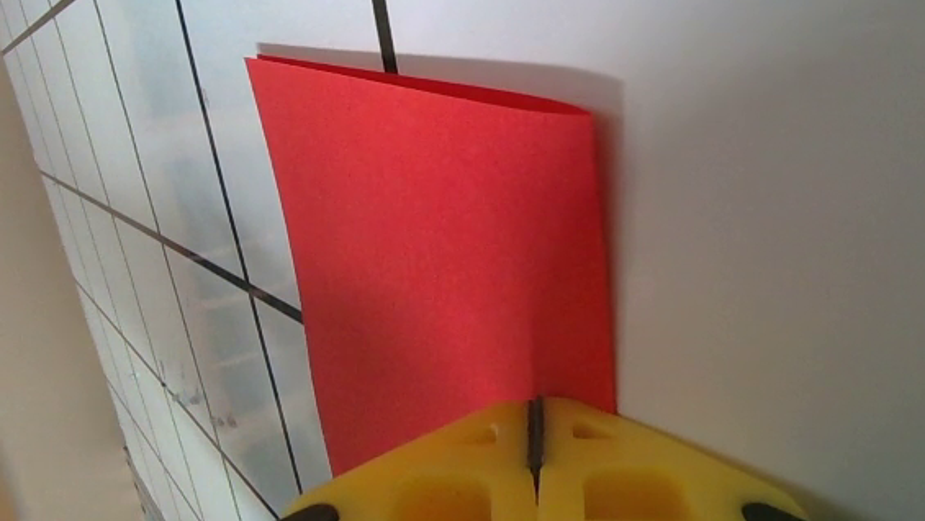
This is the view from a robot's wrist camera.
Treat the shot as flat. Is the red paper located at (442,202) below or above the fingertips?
above
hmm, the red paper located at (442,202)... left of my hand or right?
left
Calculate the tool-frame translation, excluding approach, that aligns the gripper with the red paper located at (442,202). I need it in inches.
0.6 inches left / 1.1 inches up
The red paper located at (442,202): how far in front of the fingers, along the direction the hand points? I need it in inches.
0.7 inches
